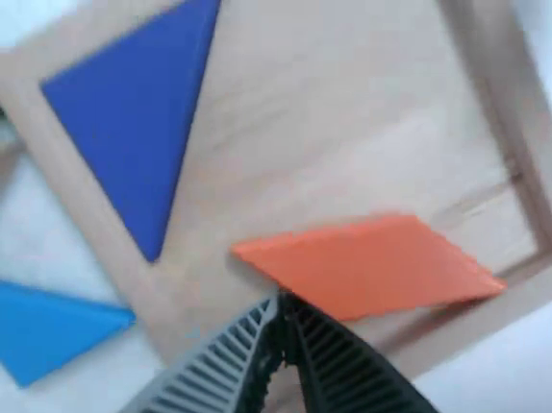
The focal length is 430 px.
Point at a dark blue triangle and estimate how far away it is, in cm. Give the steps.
Location: (143, 125)
Edge pixels: (44, 96), (189, 132)
Apparent size = sqrt((189 - 44)^2 + (132 - 96)^2) = 149 px
Real size: about 3.5 cm
Distance from the camera = focal length * real size / apparent size = 430 * 3.5 / 149 = 10.1 cm
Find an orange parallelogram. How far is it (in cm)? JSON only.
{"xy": [370, 264], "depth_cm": 11.7}
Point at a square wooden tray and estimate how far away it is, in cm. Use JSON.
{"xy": [548, 206], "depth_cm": 11.8}
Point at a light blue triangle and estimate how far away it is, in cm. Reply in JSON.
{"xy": [49, 327], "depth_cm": 11.2}
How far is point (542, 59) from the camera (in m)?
0.116
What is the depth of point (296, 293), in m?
0.116
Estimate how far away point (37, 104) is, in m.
0.105
